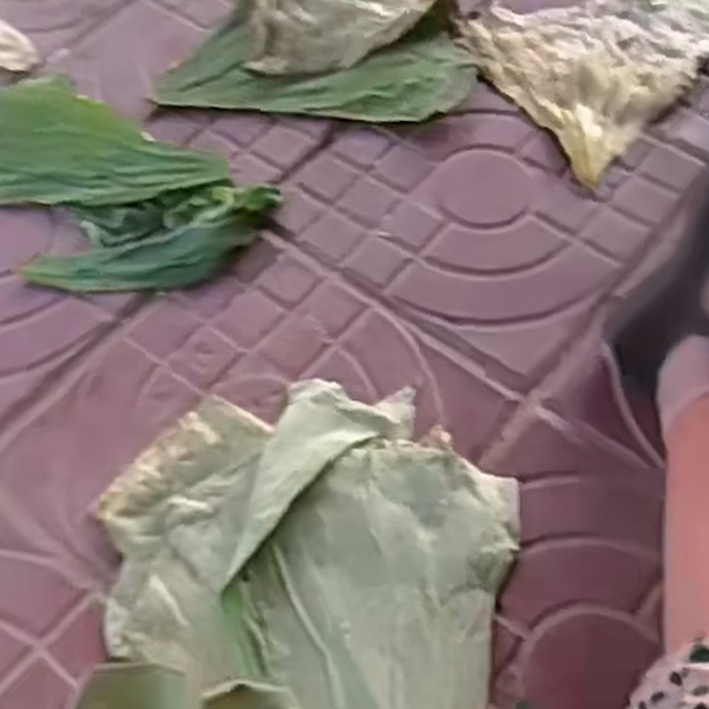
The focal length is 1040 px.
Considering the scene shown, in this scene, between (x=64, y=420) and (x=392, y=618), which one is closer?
(x=392, y=618)

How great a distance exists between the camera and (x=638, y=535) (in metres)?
0.74

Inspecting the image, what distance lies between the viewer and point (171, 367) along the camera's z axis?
2.785 ft

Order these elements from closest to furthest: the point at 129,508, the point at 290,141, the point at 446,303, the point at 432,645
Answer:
the point at 432,645 → the point at 129,508 → the point at 446,303 → the point at 290,141

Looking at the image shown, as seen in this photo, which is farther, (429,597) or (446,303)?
(446,303)

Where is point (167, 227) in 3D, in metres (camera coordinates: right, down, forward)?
(-0.164, -0.113, 0.916)

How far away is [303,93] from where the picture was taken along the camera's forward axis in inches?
38.94

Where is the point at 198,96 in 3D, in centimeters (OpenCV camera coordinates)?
(-15.1, -24.9, 99.3)

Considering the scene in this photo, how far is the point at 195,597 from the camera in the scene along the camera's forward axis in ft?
2.40

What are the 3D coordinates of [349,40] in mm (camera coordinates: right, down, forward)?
(-6, -306, 993)

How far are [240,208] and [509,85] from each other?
310 millimetres

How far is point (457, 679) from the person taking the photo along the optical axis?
0.69m

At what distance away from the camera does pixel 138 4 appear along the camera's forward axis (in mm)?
1094

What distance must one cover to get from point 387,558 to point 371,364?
17.4 centimetres

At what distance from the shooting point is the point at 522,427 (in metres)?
0.80

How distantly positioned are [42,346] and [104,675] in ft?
1.97

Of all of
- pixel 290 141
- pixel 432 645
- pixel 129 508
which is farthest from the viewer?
pixel 290 141

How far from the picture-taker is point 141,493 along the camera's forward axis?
77.4 centimetres

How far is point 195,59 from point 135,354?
0.32 metres

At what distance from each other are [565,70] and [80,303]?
0.51 meters

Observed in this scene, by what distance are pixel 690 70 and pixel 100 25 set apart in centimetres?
60.7

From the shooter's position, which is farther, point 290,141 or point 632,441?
point 290,141

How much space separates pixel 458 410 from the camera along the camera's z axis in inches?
31.95
